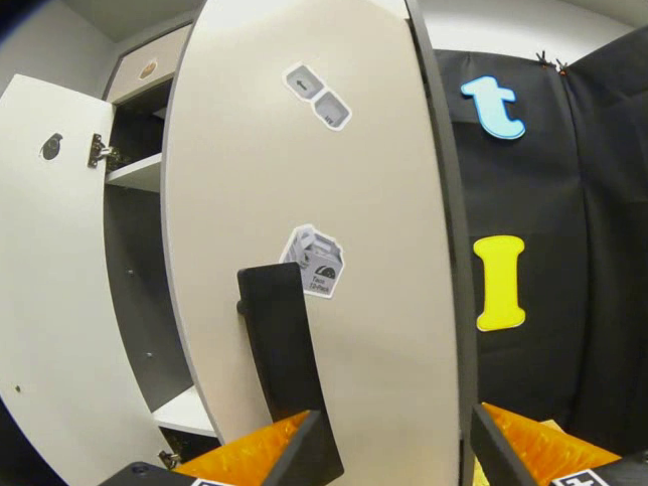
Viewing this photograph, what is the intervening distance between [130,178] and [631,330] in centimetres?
128.8

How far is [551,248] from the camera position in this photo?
0.839 metres

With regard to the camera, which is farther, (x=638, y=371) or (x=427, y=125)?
(x=638, y=371)

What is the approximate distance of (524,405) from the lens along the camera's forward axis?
0.832 metres

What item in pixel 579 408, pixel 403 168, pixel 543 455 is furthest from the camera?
pixel 579 408

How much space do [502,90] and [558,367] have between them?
3.716ft

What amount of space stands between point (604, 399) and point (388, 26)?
1299 millimetres

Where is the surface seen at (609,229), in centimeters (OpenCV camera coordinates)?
(87.3, -7.1, 71.2)

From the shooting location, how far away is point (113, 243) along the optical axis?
1.426 feet

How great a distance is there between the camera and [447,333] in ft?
0.948

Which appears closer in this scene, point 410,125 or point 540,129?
point 410,125

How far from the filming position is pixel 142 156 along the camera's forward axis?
503 mm

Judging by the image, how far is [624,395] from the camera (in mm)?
569

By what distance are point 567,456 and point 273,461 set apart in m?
0.104

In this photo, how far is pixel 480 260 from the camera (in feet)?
2.870

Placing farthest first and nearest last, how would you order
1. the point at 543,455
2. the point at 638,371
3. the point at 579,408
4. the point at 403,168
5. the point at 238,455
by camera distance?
the point at 579,408 → the point at 638,371 → the point at 403,168 → the point at 238,455 → the point at 543,455

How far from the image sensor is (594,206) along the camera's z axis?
0.778 metres

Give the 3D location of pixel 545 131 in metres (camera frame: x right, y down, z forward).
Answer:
(0.727, -0.461, 0.850)

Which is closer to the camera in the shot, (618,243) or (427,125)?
(427,125)

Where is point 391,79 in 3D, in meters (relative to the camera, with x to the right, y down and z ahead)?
(0.060, -0.192, 0.288)

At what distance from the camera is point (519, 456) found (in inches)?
2.77

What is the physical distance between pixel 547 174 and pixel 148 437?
1.282m

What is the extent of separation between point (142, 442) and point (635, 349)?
1.240 m
